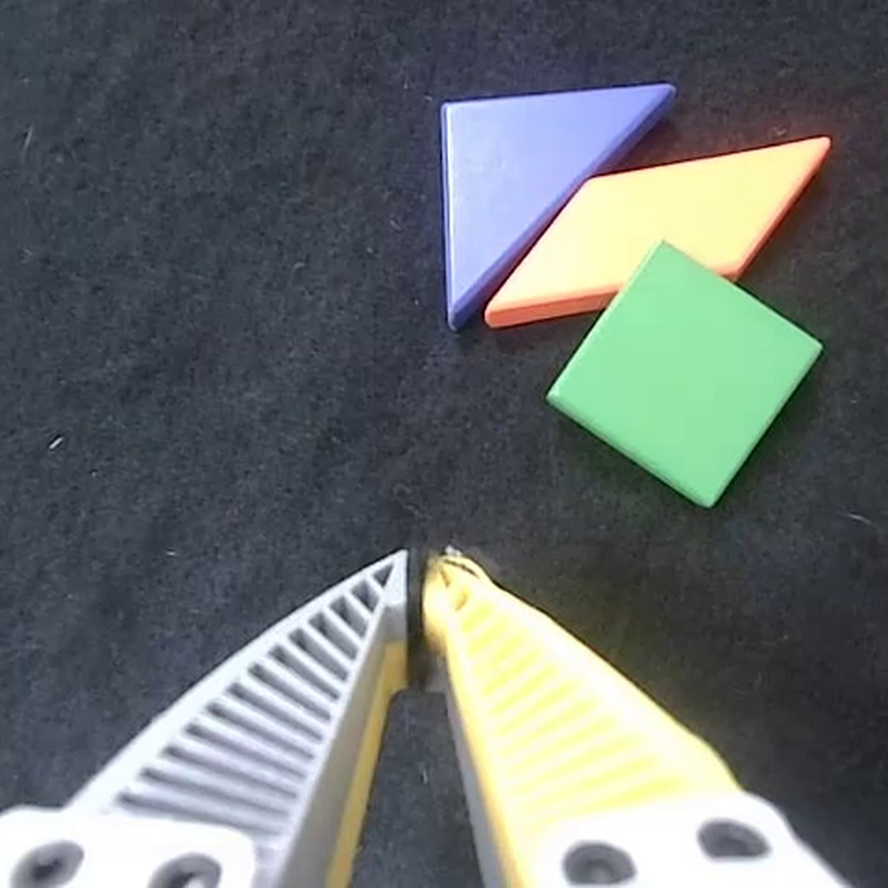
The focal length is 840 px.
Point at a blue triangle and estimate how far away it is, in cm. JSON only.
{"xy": [520, 152], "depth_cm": 16.4}
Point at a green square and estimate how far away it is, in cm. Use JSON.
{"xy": [685, 370], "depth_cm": 14.7}
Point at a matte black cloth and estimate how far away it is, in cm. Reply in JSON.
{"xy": [184, 393], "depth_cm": 16.8}
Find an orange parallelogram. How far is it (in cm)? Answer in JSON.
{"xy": [713, 208], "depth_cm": 15.9}
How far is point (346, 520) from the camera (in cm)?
15.9
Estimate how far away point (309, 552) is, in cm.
15.9
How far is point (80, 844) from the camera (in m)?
0.073
